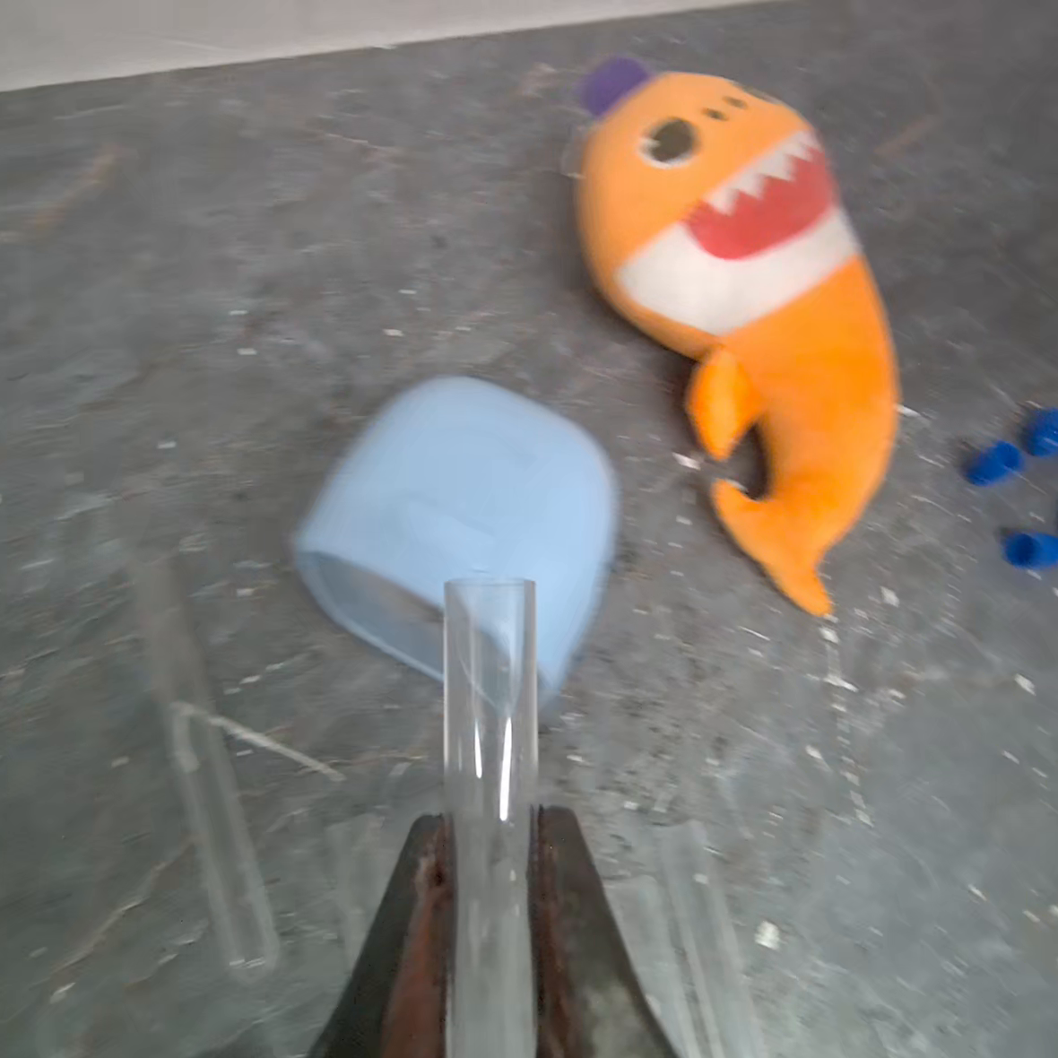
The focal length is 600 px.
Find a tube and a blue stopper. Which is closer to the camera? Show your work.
Tube: pixel (491, 902), depth ≈ 8.6 cm
Blue stopper: pixel (993, 464), depth ≈ 28.6 cm
Depths: 8.6 < 28.6
Answer: tube
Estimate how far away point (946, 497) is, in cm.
29.7
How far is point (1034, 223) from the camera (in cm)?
38.5
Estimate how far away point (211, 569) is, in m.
0.254
